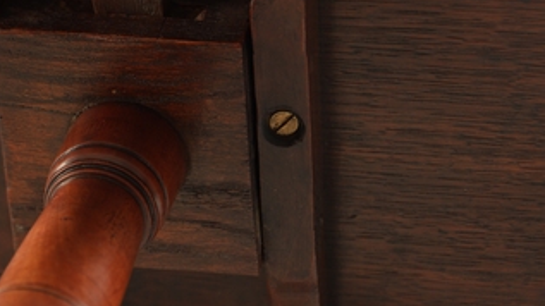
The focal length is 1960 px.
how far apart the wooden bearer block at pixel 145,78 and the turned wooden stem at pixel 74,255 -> ~87 millimetres
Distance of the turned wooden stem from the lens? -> ~605 millimetres
